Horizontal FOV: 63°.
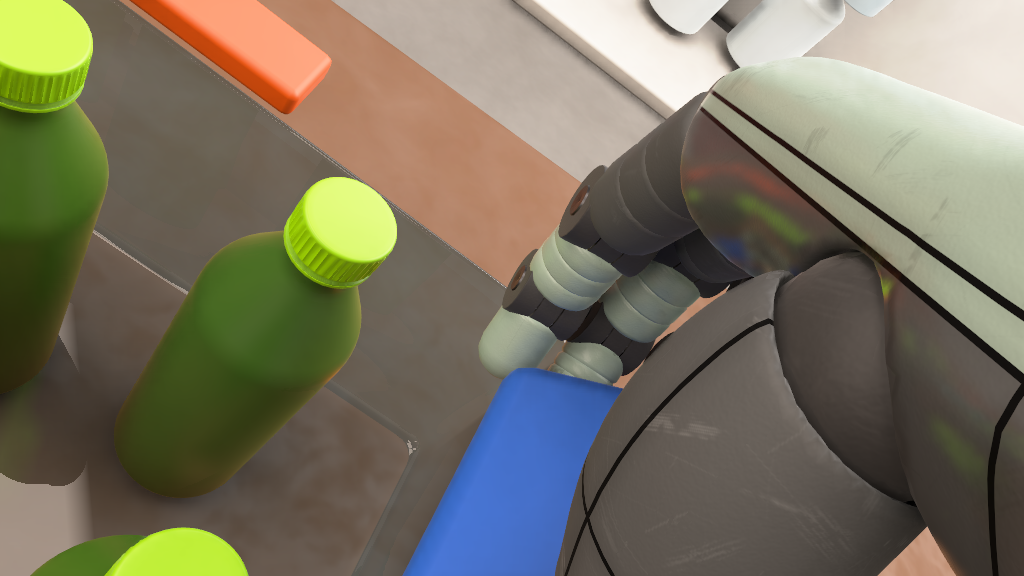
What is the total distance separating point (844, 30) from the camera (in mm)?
2654

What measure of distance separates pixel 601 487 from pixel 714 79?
8.226 ft

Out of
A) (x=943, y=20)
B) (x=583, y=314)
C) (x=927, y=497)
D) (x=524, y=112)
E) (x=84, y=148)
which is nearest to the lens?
(x=927, y=497)

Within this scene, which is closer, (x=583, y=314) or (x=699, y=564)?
(x=699, y=564)

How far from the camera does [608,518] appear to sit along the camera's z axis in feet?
0.334

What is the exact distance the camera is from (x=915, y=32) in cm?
259.7

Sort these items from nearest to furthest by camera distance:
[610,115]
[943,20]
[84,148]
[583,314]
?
1. [583,314]
2. [84,148]
3. [610,115]
4. [943,20]

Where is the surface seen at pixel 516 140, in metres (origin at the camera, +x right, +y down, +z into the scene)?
(0.003, -0.101, 0.575)

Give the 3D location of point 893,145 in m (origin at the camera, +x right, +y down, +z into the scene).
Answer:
(0.043, -0.016, 0.096)

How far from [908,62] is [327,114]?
2.644m

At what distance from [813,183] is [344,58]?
0.461 meters

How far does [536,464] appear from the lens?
0.193 meters

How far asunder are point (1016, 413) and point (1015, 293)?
1.1cm

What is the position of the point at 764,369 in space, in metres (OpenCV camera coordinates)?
(0.027, 0.009, 0.090)

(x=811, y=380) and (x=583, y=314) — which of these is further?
(x=583, y=314)

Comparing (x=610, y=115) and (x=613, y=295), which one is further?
(x=610, y=115)

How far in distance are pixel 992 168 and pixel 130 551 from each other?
0.518 feet

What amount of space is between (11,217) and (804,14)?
2.430 m

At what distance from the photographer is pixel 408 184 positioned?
0.502m

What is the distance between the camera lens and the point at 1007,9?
97.44 inches

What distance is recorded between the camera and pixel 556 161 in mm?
1965

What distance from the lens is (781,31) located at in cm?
239.4

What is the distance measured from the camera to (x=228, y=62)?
275 millimetres
